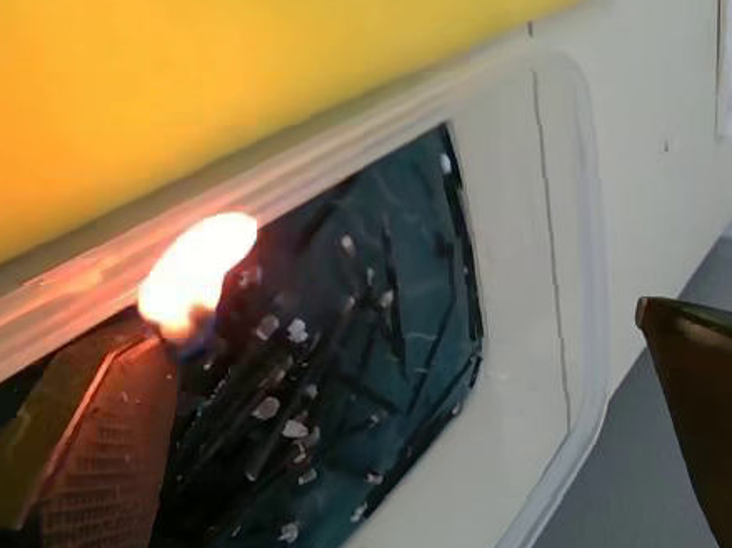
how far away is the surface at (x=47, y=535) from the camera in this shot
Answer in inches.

2.4in

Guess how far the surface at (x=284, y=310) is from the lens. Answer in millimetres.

165mm

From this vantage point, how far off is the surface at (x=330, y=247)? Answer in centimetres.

17.3cm

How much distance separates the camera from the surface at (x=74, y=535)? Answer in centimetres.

6.6cm

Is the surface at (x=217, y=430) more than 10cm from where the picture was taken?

Yes

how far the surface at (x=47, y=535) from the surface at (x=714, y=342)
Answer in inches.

3.1in

